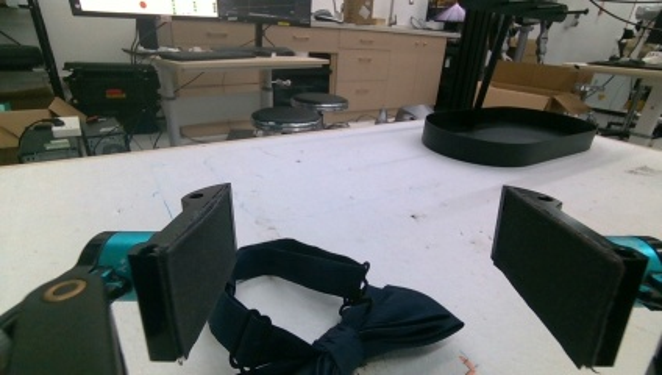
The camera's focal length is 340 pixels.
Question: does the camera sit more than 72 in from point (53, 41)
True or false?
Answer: True.

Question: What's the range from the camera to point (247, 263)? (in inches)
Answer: 7.8

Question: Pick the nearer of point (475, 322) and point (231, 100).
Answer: point (475, 322)

